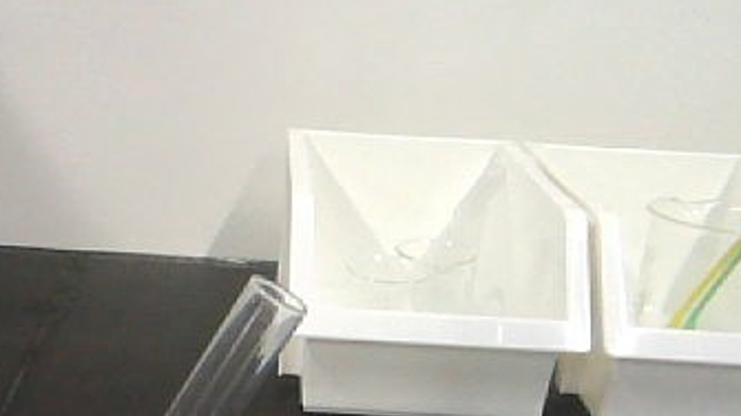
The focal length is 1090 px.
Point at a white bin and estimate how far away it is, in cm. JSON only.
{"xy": [436, 253], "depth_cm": 74.7}
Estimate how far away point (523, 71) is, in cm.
77.0
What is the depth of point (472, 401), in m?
0.58
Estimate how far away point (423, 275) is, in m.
0.74
